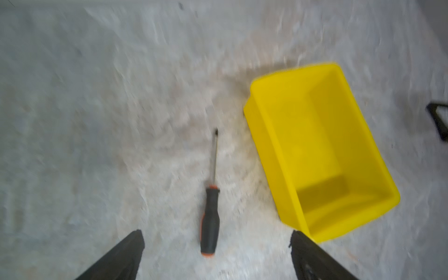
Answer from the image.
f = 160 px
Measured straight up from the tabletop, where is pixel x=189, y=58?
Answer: 0.0 centimetres.
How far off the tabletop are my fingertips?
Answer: 17.6 centimetres.
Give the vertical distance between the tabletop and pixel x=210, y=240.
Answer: 2.4 centimetres.
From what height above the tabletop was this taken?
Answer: 27.8 centimetres.
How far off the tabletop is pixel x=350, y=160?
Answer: 3.1 centimetres.
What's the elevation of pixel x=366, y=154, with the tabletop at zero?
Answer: 5.8 centimetres.
